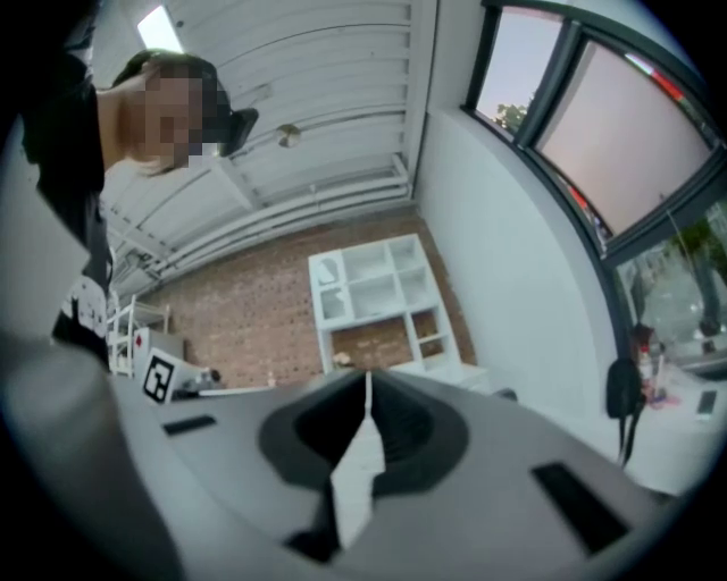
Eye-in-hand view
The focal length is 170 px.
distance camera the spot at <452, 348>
Somewhere near 46.6 inches.
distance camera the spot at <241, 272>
Somewhere near 69.9 inches.
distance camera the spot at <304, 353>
Somewhere near 58.7 inches.
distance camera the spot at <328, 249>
Somewhere near 71.5 inches.
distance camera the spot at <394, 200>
Somewhere near 70.2 inches.
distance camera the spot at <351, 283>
Somewhere near 54.1 inches.
